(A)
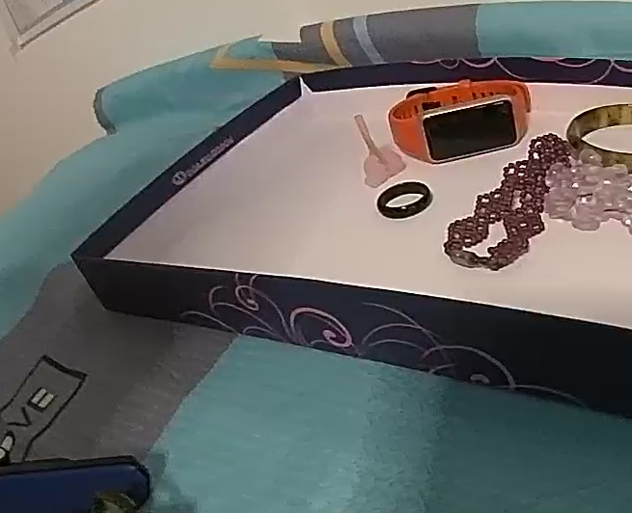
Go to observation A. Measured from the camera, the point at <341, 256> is 23 centimetres away.
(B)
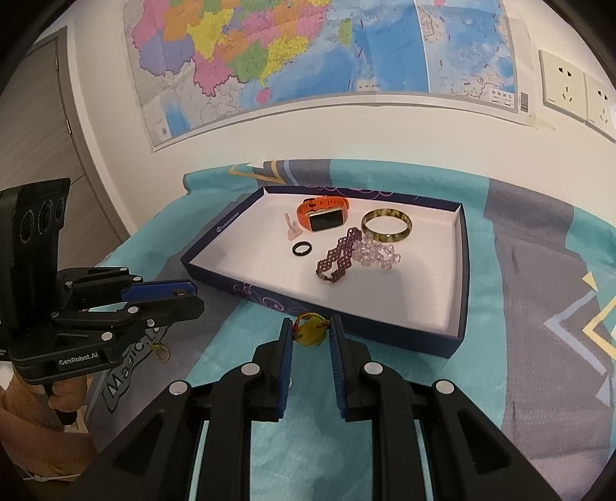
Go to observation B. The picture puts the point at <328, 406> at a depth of 14 centimetres.
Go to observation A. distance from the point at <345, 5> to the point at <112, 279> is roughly 28 centimetres
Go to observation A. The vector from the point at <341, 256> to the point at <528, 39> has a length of 20 centimetres.
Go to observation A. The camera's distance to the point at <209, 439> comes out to 18 centimetres.
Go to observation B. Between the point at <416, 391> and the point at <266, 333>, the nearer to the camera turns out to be the point at <416, 391>.
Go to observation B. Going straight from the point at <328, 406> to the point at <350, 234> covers 17 centimetres.
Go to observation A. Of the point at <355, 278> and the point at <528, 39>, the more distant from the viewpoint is the point at <528, 39>.
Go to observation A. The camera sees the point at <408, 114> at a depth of 30 centimetres.
